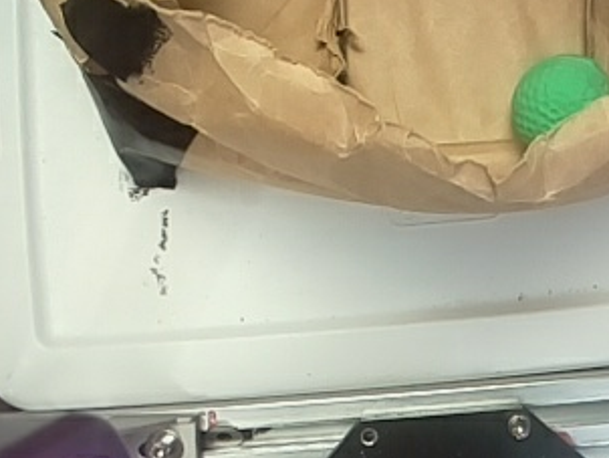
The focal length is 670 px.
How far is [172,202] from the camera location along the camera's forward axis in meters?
0.29

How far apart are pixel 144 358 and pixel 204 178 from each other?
7.9 centimetres

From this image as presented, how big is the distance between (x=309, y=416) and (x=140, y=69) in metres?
0.16

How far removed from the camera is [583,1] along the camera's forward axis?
0.27 metres

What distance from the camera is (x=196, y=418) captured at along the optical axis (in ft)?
0.91

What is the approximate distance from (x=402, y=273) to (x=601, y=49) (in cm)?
12.3

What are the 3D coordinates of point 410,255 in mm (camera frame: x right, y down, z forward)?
(43, 11, 274)

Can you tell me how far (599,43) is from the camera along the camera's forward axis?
0.26 meters

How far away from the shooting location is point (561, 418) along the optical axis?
0.26 meters

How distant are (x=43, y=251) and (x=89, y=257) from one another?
21 millimetres

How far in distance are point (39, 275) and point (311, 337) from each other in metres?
0.12

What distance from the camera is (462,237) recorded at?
0.892ft

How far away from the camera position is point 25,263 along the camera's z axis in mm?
291

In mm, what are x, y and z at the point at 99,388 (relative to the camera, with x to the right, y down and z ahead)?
(-86, 67, 285)

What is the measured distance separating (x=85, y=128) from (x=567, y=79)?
7.84 inches

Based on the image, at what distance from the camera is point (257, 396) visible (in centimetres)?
28.0

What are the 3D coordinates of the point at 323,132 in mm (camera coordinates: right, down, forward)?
(4, -23, 160)

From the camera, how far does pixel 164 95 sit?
0.18m
